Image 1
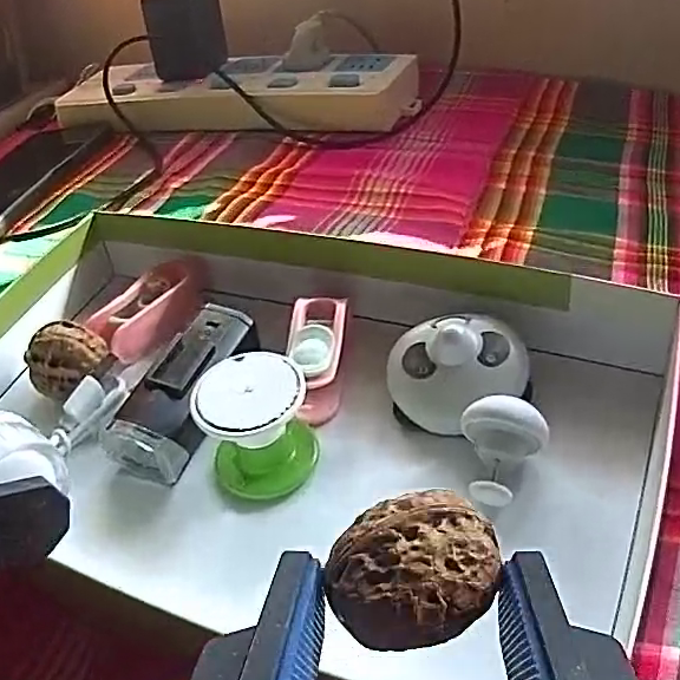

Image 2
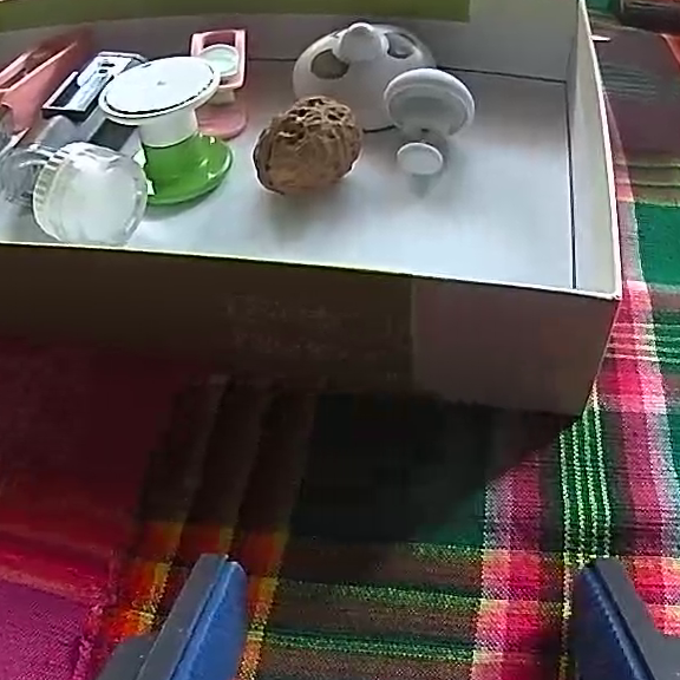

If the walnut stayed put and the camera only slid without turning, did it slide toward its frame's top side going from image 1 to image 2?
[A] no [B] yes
A
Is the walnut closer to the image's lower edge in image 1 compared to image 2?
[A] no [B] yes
B
